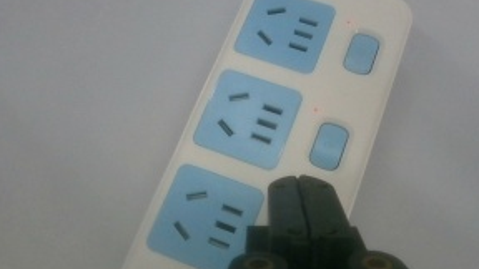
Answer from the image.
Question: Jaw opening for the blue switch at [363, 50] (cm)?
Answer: 1.1

